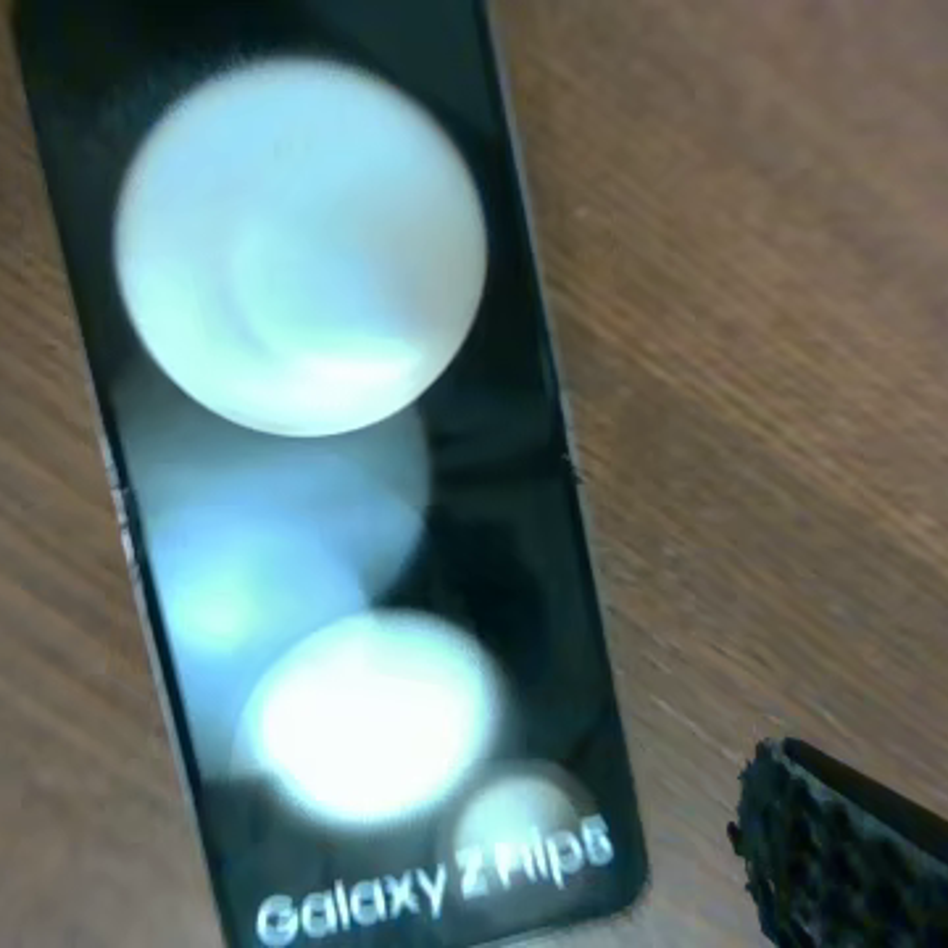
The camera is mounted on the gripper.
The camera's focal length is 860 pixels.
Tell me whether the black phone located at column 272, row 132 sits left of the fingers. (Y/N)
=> Y
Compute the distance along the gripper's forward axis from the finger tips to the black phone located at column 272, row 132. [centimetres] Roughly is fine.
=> 8
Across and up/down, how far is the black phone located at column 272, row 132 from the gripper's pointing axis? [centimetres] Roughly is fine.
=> 1 to the left and 6 up
